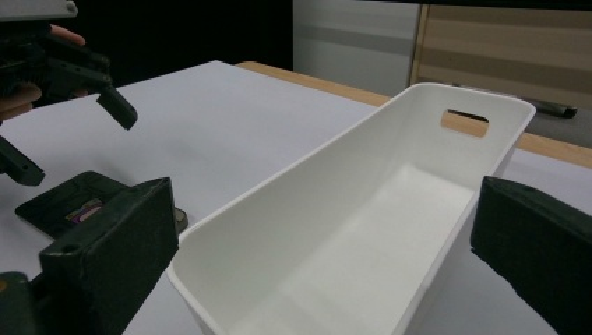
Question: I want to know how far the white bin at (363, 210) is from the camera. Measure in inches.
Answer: 10.9

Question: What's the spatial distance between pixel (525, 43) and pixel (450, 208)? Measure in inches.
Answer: 48.4

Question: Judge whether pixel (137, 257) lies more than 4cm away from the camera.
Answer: Yes

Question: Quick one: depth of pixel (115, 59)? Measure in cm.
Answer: 108.6

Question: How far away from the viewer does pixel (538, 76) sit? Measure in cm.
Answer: 114.8

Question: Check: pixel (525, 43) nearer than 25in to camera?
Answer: No

